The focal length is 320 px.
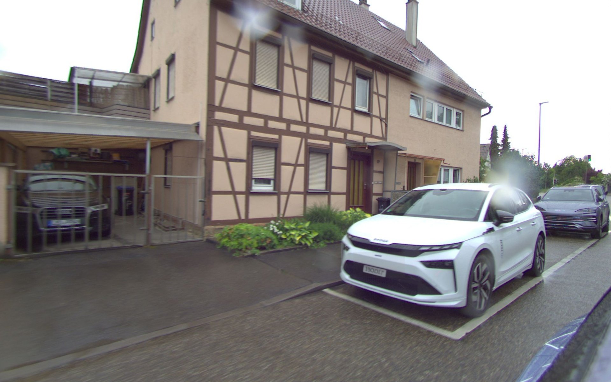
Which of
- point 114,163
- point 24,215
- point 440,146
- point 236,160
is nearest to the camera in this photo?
point 24,215

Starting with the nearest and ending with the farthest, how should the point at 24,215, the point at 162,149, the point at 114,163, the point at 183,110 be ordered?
1. the point at 24,215
2. the point at 183,110
3. the point at 162,149
4. the point at 114,163

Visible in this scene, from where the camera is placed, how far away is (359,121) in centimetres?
1095

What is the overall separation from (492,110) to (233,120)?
576 inches

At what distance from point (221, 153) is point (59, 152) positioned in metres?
7.16

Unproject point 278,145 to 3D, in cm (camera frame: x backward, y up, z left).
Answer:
(-894, 115, 64)

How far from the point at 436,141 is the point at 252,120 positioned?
9.22 m

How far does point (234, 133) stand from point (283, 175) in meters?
1.84

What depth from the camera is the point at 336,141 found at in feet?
33.9

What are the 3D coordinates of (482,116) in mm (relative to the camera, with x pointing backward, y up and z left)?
(-16816, 3606, -9640)

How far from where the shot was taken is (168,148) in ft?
34.0

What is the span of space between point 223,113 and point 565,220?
434 inches

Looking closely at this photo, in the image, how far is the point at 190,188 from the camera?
334 inches

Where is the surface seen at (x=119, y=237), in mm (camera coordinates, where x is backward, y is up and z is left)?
(-7536, -1151, 4330)

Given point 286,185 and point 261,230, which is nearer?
point 261,230

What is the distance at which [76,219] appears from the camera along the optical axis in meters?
6.73

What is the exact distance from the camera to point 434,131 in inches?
549

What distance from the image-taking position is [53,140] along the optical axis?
10.1 m

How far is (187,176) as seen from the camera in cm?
875

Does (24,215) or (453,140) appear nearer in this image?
(24,215)

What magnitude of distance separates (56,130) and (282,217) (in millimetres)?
4822

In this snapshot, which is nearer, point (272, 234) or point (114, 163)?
point (272, 234)

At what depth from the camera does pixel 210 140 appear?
7.72 m
